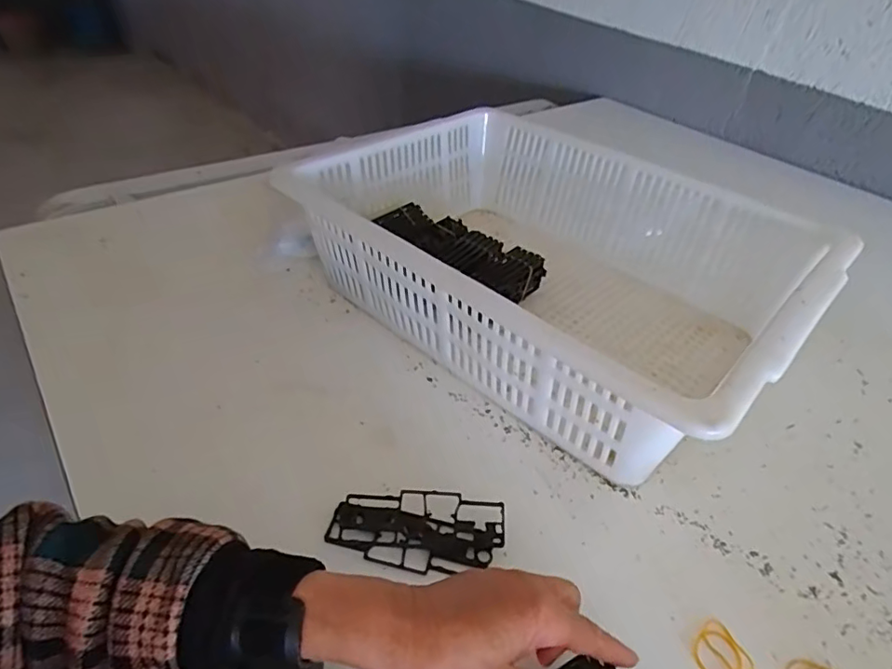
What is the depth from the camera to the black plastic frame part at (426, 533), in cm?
41.0
